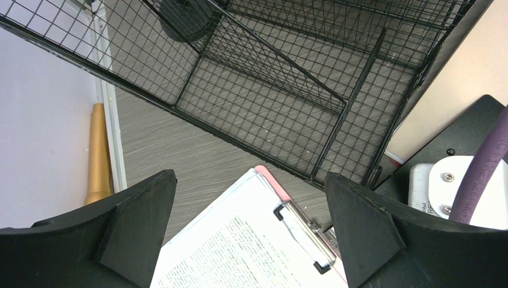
Moving forward 6 centimeters along where it's aimed, does the hand stay short of the pink clipboard at (260, 168)?
Yes
how far left-right is the pink clipboard at (260, 168) relative to the hand
Answer in cm. Use a full sentence.
The side offset from the fingertips to the pink clipboard at (260, 168) works out to 1.2 centimeters to the right.
